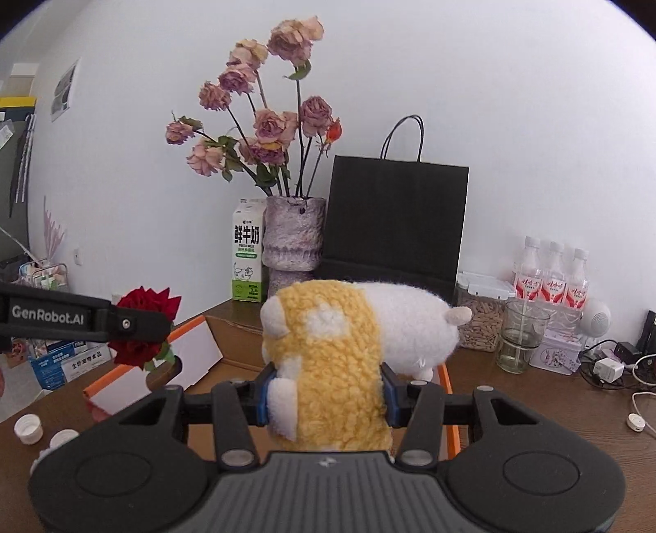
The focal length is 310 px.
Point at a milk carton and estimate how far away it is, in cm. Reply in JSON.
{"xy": [249, 274], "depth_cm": 68.1}
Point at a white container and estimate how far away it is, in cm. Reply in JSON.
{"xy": [486, 294], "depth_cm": 49.2}
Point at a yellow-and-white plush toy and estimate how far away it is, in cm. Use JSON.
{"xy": [329, 333], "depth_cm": 12.6}
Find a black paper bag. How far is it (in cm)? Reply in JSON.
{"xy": [395, 217], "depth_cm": 52.7}
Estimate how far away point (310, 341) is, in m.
0.125
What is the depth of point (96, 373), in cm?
34.9
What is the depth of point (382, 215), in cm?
53.5
